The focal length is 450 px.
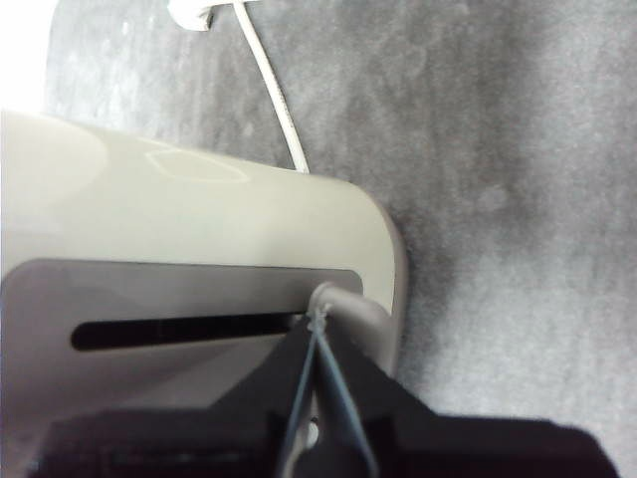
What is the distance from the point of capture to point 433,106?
16.9cm

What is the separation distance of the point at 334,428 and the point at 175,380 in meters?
0.042

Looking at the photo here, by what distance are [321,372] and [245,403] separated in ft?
0.110

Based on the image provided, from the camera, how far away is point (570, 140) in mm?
136

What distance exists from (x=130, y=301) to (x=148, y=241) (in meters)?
0.014

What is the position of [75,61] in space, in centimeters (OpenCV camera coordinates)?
(-27.0, -19.0, 48.5)

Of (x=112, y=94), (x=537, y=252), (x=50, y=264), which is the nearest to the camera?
(x=50, y=264)

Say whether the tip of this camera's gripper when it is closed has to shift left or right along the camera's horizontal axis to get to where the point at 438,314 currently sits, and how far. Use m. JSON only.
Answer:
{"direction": "right", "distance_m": 0.041}

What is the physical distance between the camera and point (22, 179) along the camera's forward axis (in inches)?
3.75

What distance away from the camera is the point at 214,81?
0.277 m

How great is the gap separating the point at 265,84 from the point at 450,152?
4.74 inches

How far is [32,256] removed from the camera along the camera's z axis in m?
0.092

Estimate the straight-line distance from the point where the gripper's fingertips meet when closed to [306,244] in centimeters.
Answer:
2.5

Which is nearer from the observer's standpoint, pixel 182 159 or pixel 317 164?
pixel 182 159

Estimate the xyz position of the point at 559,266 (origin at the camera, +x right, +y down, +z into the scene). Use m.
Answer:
(0.071, 0.009, 0.138)

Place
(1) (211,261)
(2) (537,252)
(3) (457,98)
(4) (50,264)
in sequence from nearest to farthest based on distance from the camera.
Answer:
(4) (50,264) < (1) (211,261) < (2) (537,252) < (3) (457,98)

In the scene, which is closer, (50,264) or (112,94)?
(50,264)

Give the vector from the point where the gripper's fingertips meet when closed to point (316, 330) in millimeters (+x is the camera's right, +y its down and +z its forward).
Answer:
(-3, -2, -16)

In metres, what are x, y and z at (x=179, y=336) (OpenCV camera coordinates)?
(-0.038, 0.026, 0.118)

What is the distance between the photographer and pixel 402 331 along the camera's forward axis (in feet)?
0.569

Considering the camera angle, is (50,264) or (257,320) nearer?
(50,264)

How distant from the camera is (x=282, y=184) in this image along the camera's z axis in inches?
5.78

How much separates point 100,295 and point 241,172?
0.182 ft

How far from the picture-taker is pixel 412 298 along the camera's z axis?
0.569ft

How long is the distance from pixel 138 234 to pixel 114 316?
0.76 inches

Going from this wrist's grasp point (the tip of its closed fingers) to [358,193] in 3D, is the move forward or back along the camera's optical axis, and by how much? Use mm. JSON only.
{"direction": "forward", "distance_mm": 41}

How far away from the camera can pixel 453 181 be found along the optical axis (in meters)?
0.163
